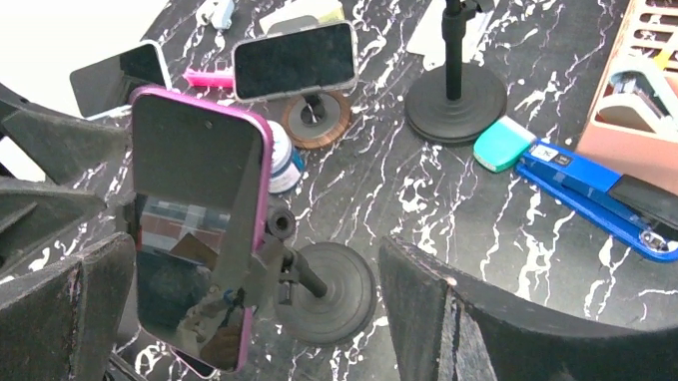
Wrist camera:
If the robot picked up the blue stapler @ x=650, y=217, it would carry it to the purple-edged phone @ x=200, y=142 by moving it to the left in the frame.
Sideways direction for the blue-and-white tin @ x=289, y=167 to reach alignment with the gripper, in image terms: left.
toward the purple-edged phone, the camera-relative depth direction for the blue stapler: closer
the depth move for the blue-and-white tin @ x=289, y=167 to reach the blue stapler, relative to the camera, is closer
